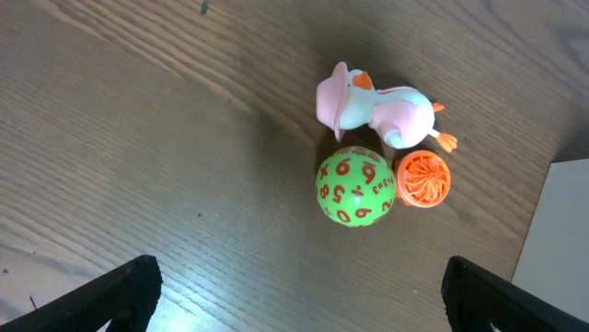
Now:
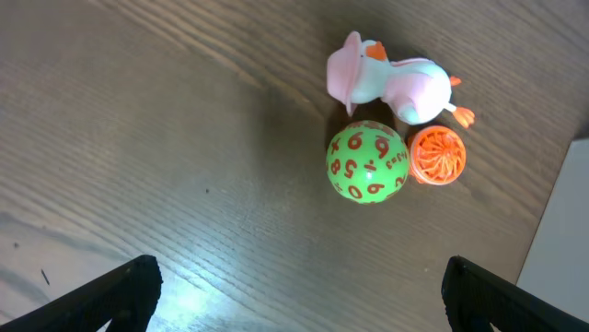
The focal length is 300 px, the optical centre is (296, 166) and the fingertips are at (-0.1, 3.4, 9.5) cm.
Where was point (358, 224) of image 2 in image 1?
[347, 247]
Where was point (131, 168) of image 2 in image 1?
[124, 192]
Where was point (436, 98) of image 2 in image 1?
[420, 124]
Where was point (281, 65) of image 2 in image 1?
[272, 92]
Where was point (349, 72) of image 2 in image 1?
[337, 100]
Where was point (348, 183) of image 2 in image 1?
[336, 207]
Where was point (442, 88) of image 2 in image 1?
[425, 116]
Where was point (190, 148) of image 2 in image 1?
[183, 173]
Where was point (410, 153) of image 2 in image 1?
[397, 177]
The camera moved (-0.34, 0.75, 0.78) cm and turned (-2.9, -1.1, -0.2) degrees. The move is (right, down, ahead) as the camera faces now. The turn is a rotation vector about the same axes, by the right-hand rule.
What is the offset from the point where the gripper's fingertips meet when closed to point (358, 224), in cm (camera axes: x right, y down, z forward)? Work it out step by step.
Same point in image 1: (347, 247)
Lens distortion: small
With the camera's turn undone = (347, 247) rotated by (2.9, 1.1, 0.2) degrees = (352, 231)
Parallax in y = 231 - 224 = 7 px, too small to triangulate
Estimated depth ≈ 27.5 cm
Right of the camera = (x - centre x) · depth / focal length = (358 - 296) · 27.5 / 300 = 5.7 cm
Down from the camera = (y - centre y) · depth / focal length = (224 - 166) · 27.5 / 300 = 5.3 cm
From the fingertips = (right, down, depth) - fingertips = (5.7, 5.3, 27.5) - (-0.1, 3.4, 9.5) = (5.8, 1.9, 18.0) cm
Between the fingers? no
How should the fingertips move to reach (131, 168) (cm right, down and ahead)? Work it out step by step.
Same point in image 1: (124, 192)
Lens distortion: small
With the camera's turn undone = (124, 192) rotated by (2.9, 1.1, 0.2) degrees = (132, 176)
Parallax in y = 176 - 168 = 8 px, too small to triangulate
Estimated depth ≈ 25.5 cm
Right of the camera ≈ -14.2 cm
Down from the camera ≈ 0.2 cm
From the fingertips = (right, down, depth) - fingertips = (-14.2, 0.2, 25.5) - (-0.1, 3.4, 9.5) = (-14.1, -3.2, 16.0) cm
Between the fingers? no
